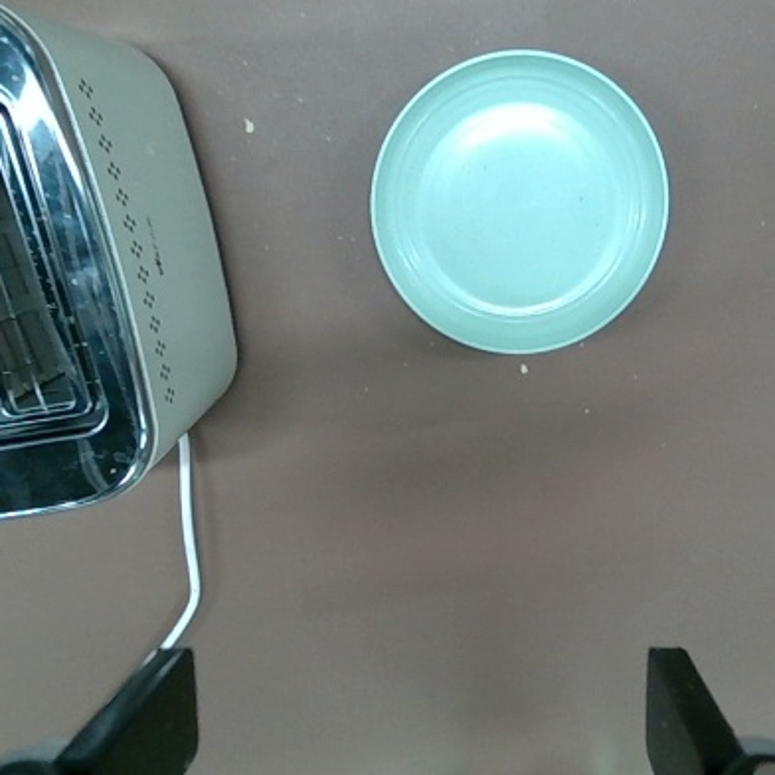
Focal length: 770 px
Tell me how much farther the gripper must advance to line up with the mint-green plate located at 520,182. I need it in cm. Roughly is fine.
37 cm

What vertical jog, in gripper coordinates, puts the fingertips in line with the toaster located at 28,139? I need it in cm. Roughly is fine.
15 cm up

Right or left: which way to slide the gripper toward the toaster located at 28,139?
Left

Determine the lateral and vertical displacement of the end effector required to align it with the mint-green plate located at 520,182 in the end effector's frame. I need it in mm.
42 mm right; 161 mm up

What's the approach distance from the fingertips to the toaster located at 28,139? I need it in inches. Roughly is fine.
8 in

